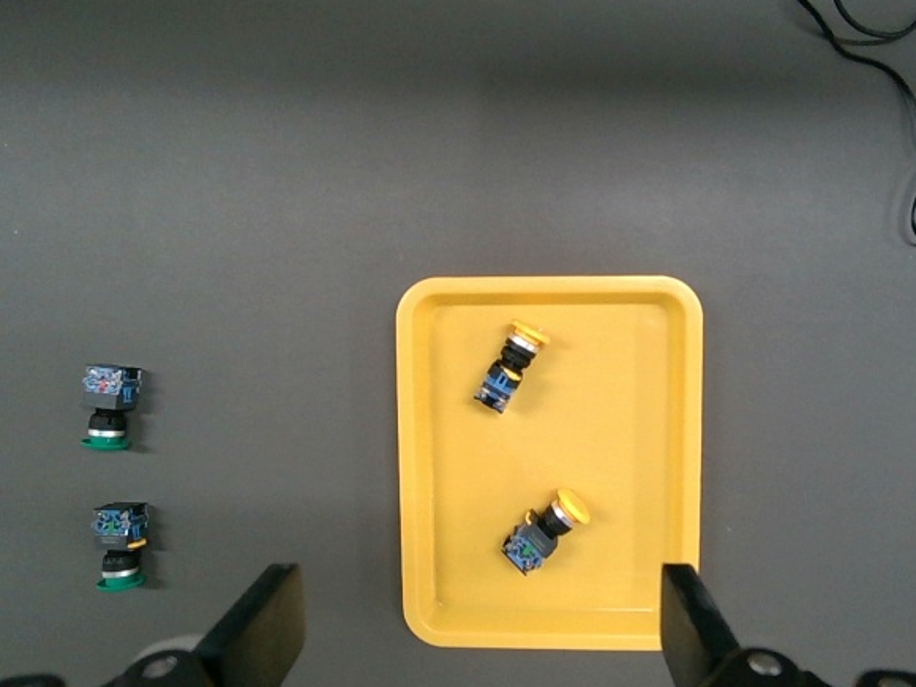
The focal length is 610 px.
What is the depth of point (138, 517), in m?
0.574
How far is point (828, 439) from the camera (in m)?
0.553
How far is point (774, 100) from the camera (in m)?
0.534
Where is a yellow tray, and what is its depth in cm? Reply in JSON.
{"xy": [602, 422], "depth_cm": 56.4}
